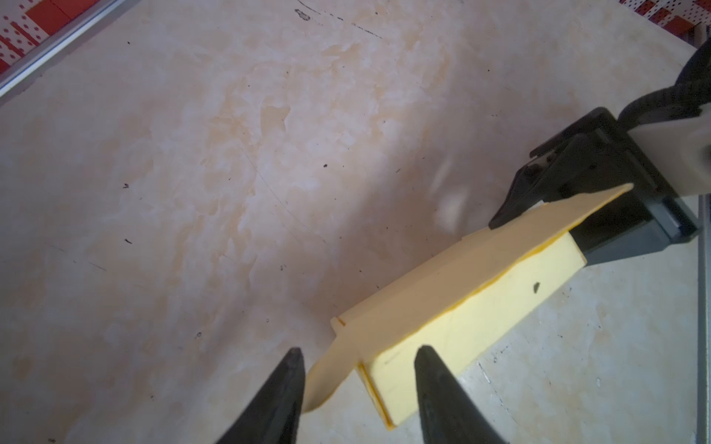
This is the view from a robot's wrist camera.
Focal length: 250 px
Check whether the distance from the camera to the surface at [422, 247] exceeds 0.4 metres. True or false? False
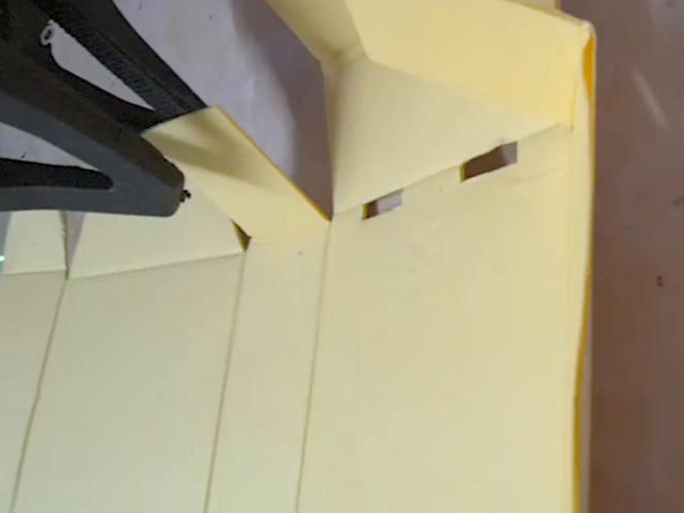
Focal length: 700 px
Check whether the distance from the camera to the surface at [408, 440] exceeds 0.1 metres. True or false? True
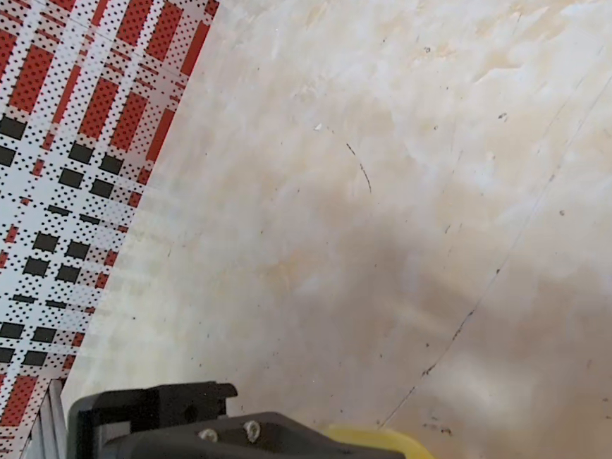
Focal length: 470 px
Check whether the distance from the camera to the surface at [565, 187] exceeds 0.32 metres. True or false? False
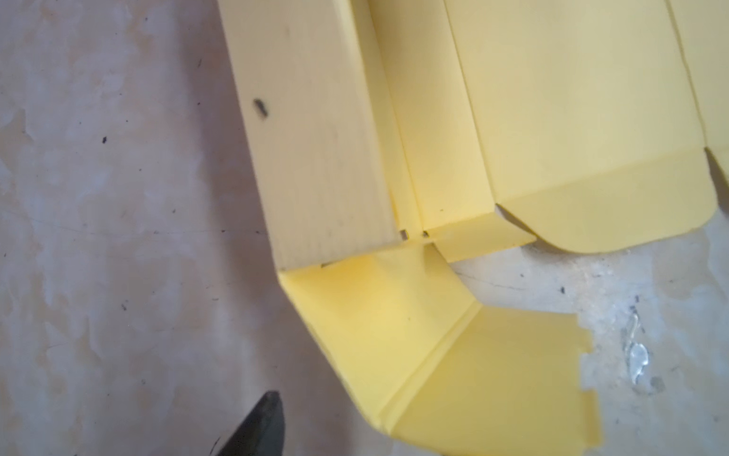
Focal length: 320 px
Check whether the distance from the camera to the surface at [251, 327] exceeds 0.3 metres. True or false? False
